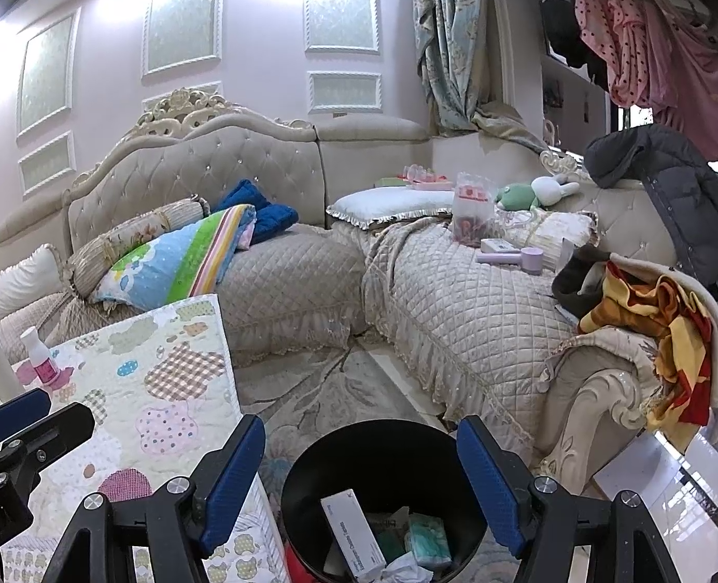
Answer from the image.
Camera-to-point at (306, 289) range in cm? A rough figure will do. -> 118 cm
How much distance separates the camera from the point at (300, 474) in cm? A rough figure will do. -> 29 cm
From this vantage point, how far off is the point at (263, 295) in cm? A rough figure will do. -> 112 cm
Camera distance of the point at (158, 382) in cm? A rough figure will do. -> 38 cm
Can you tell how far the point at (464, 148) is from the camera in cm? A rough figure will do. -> 164 cm
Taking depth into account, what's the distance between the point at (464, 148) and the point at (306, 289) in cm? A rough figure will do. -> 123 cm
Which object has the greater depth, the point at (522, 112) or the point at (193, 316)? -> the point at (522, 112)
